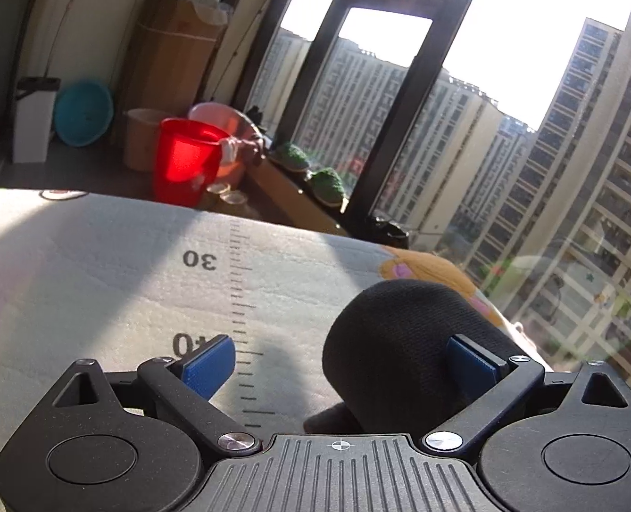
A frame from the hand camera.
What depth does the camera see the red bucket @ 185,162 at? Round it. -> Its depth is about 129cm.
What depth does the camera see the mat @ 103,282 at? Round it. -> Its depth is about 23cm.
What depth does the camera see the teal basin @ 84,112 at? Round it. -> Its depth is about 147cm.
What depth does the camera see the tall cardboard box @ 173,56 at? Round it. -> Its depth is about 150cm.
